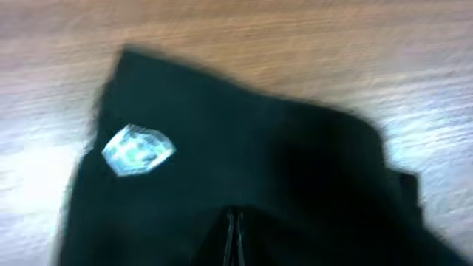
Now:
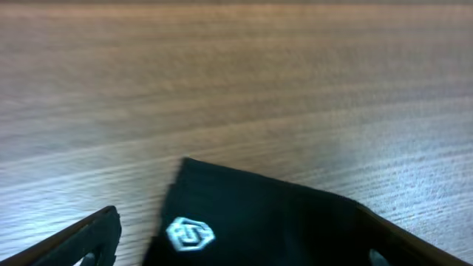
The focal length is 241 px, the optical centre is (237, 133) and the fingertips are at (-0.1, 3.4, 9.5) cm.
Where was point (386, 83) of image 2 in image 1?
out of view
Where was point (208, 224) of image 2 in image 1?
[163, 134]
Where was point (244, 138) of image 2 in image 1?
[217, 37]
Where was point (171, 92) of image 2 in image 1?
out of view
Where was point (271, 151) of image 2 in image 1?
[253, 55]
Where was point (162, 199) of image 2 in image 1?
[101, 106]
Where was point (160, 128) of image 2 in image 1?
[101, 17]
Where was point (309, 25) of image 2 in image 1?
out of view
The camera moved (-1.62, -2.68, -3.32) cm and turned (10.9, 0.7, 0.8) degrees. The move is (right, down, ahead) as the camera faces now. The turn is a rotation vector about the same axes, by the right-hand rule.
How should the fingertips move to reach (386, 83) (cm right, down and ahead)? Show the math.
Match in image 1: out of view, so can't triangulate
Estimated depth ≈ 18.8 cm
Right of the camera ≈ 11.8 cm
Down from the camera ≈ -3.9 cm
From the fingertips = (right, down, depth) − fingertips = (11.8, -3.9, 18.8) − (-0.1, 3.4, 9.5) = (11.9, -7.3, 9.3) cm
Is that point where the fingertips would close? no
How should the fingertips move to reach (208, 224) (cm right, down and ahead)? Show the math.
Match in image 1: (163, 134)
Lens distortion: small
Without the rotation = (163, 134) rotated by (-10.9, -0.7, -0.8) degrees = (159, 182)
Shift in x = 159 − 208 = -49 px
Pixels from centre = 159 − 237 = -78 px
Depth = (focal length × move right − pixels from centre × move ahead) ÷ shift = (241 × (-1.62) − (-78) × (-3.32)) ÷ (-49) = (-390.42 − 258.96) ÷ (-49) = -649.38 ÷ (-49) = 13.3 cm
Right of the camera = (x − centre x) × depth ÷ focal length = (208 − 237) × 13.3 ÷ 241 = -1.6 cm
Down from the camera = (y − centre y) × depth ÷ focal length = (224 − 133) × 13.3 ÷ 241 = 5.0 cm
From the fingertips = (right, down, depth) − fingertips = (-1.6, 5.0, 13.3) − (-0.1, 3.4, 9.5) = (-1.5, 1.6, 3.8) cm
Is that point where the fingertips would close? no
